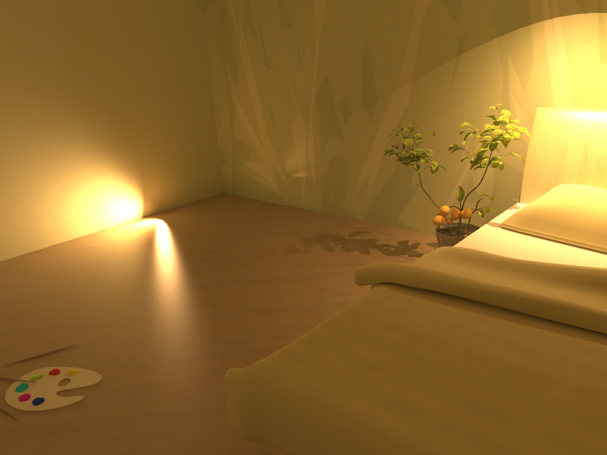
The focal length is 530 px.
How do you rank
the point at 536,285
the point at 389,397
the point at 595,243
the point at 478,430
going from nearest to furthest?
the point at 478,430
the point at 389,397
the point at 536,285
the point at 595,243

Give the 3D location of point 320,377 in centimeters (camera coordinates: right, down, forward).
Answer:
(5, 41, 144)

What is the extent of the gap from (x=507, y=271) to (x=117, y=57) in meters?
3.29

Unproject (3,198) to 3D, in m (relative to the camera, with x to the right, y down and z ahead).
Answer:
(-2.02, -0.20, 3.54)

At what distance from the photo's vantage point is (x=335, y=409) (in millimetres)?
1304

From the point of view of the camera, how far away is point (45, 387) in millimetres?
2173

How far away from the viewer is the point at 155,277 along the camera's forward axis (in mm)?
3195

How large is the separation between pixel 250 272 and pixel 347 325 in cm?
157

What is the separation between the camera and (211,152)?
482cm

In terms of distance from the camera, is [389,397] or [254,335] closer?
[389,397]

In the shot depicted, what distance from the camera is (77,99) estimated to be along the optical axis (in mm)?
3805

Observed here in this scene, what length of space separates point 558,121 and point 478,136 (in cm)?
46

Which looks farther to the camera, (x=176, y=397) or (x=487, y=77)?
(x=487, y=77)

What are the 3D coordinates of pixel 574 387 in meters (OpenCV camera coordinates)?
(0.69, 0.41, 1.34)

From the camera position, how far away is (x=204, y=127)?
4.71 m

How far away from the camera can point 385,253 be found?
132 inches

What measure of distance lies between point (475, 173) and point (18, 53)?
10.1 feet

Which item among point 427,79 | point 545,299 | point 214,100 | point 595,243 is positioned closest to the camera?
point 545,299

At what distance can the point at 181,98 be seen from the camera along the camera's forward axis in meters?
4.48

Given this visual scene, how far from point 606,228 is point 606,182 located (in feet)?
1.83

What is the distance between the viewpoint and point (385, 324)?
1679 mm

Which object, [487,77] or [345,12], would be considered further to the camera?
[345,12]

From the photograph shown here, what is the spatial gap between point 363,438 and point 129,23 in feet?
12.3
